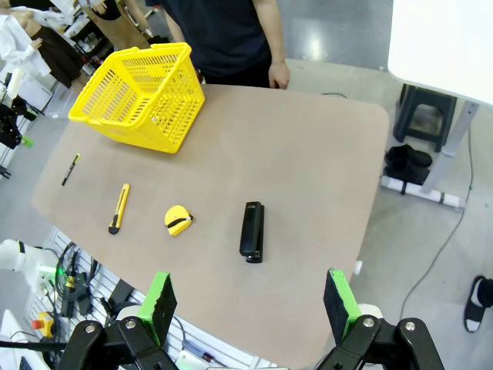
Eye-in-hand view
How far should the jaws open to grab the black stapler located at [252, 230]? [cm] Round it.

About 4 cm.

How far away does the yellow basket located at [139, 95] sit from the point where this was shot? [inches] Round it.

About 34 in.

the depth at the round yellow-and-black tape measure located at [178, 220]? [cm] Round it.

About 61 cm.

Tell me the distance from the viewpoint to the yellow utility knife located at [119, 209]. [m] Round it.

About 0.70 m.

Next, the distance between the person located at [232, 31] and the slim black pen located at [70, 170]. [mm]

About 744 mm.

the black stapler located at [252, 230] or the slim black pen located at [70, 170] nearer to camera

The black stapler.

